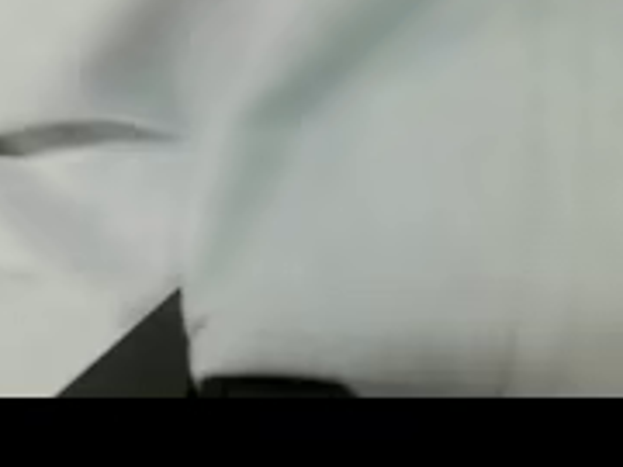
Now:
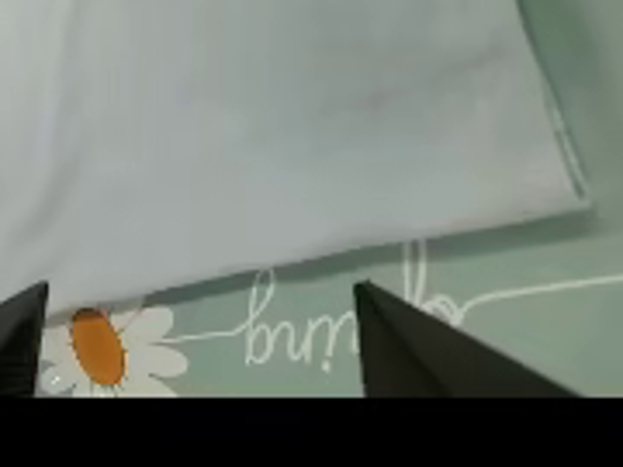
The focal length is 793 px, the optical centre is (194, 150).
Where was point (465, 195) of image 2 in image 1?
out of view
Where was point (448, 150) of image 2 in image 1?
out of view
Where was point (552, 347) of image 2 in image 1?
out of view
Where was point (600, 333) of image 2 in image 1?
out of view
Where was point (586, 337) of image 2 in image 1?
out of view
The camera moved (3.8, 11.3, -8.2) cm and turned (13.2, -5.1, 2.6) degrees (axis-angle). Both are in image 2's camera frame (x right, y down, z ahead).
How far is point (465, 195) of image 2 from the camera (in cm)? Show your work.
In image 1: out of view, so can't triangulate
Depth by eye ~ 24.1 cm
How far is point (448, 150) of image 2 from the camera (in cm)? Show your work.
In image 1: out of view, so can't triangulate
Depth by eye ~ 24.0 cm
